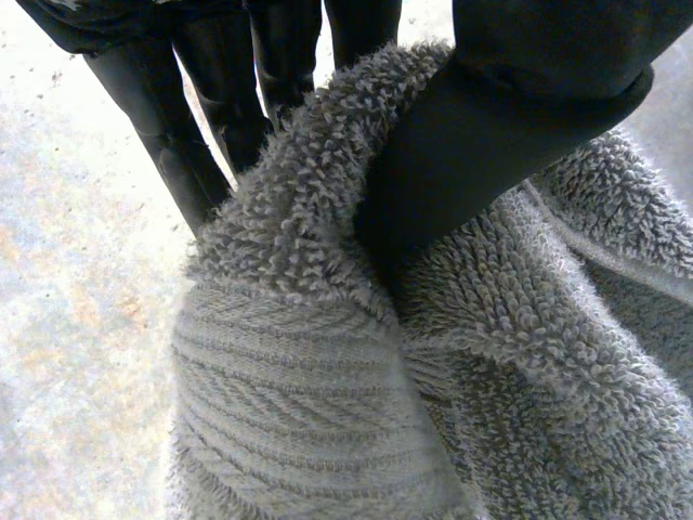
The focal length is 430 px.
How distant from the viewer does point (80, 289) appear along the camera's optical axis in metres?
0.63

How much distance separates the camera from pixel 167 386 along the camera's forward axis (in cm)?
65.7

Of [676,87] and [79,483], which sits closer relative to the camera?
[79,483]

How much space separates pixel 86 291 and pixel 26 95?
30.4cm

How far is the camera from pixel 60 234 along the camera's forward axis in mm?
624

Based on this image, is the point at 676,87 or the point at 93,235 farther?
the point at 676,87

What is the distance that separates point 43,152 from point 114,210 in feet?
0.42

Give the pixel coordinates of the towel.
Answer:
(324, 368)

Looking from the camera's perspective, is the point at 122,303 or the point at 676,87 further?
the point at 676,87

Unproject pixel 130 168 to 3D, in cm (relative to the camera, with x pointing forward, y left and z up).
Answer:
(66.2, 34.0, 14.9)

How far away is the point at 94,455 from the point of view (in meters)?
0.61

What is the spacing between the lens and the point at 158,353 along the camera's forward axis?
0.65 metres

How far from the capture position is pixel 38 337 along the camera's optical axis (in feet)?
1.98

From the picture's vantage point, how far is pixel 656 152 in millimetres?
1029

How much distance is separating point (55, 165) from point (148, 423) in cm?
41.2

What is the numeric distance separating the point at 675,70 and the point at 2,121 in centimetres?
142.4

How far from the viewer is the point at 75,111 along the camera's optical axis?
643 millimetres

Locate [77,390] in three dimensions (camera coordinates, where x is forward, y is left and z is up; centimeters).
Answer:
(61.5, 39.4, -18.5)
